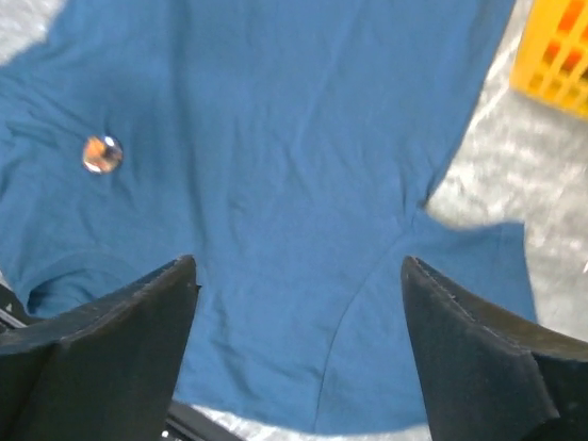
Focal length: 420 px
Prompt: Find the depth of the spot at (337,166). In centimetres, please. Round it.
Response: The spot at (337,166) sits about 40 cm away.

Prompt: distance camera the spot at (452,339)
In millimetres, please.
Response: About 94 mm.

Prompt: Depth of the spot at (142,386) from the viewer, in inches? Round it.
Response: 4 in.

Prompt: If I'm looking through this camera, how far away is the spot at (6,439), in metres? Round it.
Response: It's 0.06 m away.

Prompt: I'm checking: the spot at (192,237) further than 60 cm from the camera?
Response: no

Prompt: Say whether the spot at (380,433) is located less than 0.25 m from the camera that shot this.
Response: no

